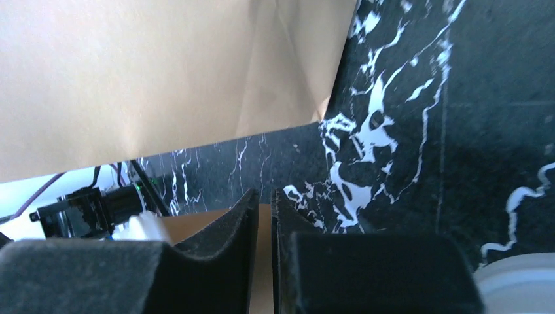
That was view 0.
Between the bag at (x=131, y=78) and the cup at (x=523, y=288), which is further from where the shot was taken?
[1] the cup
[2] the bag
2
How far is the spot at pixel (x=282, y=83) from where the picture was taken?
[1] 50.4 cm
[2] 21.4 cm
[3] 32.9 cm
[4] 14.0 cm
4
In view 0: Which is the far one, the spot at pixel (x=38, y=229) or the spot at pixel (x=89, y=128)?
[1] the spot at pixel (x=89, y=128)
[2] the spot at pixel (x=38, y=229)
2
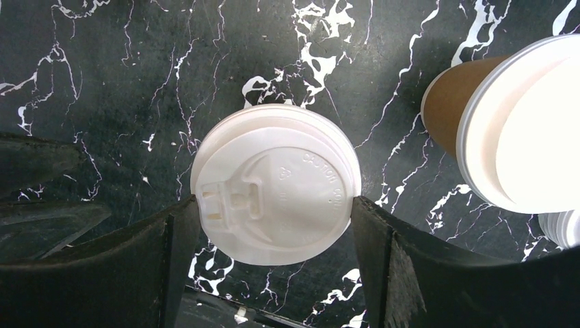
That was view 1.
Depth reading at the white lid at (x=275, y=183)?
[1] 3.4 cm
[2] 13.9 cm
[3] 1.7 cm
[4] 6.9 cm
2
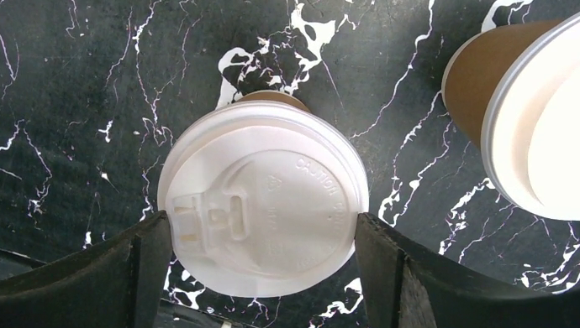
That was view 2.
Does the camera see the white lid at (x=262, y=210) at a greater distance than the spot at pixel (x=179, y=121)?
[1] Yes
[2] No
2
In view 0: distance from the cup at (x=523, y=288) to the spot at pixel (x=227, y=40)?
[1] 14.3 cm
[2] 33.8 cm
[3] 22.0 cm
1
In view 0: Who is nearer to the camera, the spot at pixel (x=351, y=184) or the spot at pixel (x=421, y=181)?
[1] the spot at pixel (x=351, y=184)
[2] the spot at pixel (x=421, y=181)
2
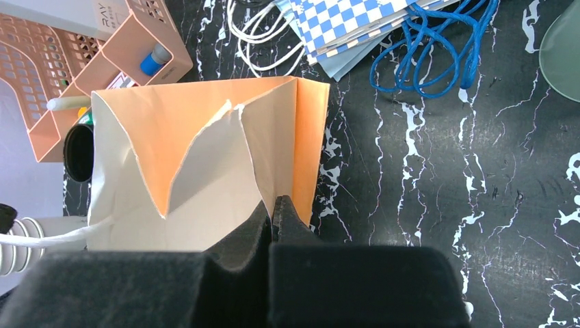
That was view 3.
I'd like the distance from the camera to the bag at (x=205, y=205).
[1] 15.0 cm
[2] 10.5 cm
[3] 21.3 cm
1
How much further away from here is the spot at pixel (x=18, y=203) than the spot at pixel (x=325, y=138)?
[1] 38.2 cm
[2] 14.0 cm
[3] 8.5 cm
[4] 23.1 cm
4
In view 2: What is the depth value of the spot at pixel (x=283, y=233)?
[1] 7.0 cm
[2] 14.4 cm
2
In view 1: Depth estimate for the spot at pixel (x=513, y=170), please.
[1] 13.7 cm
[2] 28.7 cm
1
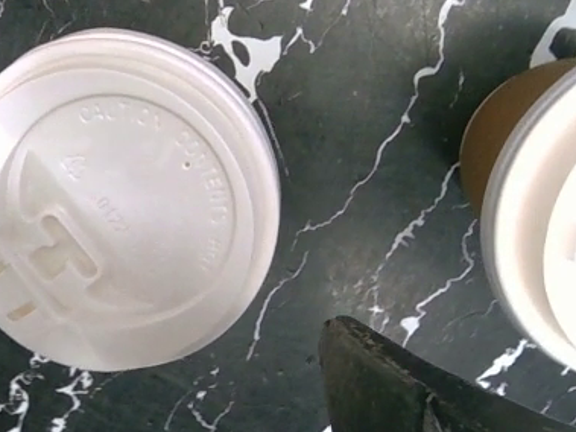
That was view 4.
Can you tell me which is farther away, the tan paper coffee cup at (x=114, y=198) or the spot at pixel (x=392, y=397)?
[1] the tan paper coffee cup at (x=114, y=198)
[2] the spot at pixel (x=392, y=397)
1
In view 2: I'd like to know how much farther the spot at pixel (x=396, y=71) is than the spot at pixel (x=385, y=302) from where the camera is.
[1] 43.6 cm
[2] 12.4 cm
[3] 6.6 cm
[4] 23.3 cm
2
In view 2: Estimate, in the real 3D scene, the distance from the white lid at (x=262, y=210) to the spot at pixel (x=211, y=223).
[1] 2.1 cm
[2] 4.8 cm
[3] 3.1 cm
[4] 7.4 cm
1
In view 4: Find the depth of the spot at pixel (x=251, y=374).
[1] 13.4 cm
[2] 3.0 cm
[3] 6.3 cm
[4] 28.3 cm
4
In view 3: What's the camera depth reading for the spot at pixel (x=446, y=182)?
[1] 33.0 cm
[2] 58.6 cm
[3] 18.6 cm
1
